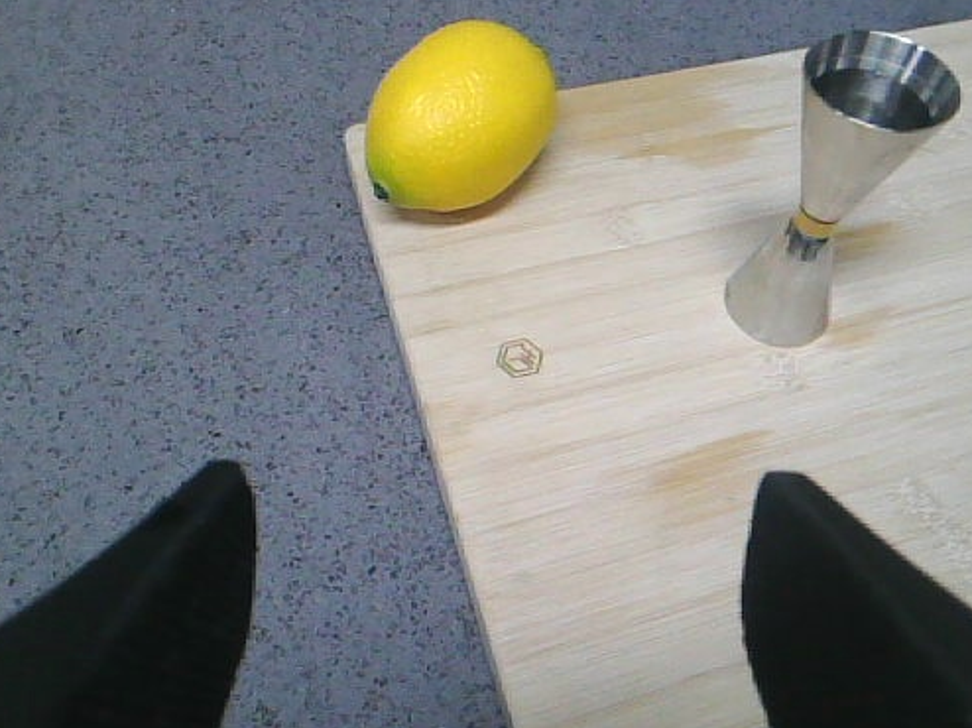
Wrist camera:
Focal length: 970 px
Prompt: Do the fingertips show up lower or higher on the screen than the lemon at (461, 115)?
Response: lower

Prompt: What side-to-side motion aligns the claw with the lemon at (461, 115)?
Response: 1.4 centimeters left

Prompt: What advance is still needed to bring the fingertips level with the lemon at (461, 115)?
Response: 25.8 centimeters

